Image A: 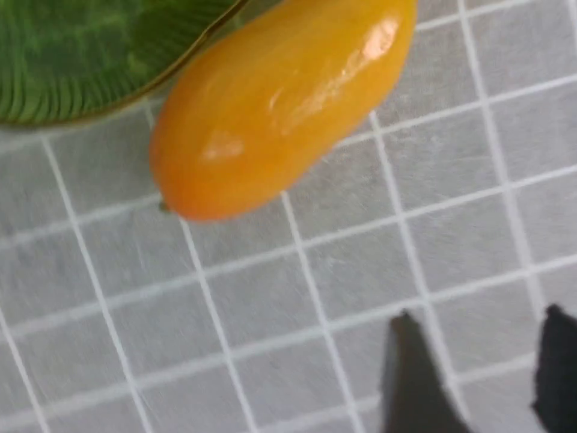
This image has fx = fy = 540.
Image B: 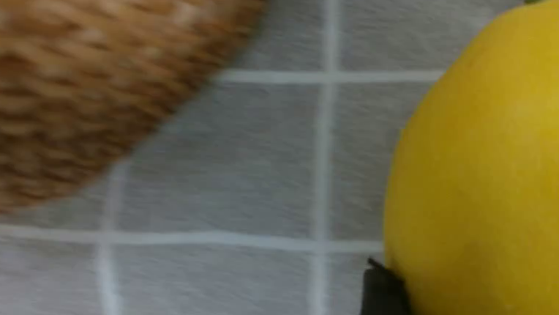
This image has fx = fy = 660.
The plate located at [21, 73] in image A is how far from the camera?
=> 235 millimetres
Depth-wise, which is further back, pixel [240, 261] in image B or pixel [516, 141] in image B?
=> Pixel [240, 261] in image B
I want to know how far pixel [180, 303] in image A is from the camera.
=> 252 millimetres
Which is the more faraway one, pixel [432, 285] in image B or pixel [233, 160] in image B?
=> Pixel [233, 160] in image B
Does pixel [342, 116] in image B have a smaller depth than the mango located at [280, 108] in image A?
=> Yes
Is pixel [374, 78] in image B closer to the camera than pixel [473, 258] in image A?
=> Yes
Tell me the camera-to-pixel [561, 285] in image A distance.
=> 249 millimetres
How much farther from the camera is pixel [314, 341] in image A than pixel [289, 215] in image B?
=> 104 millimetres
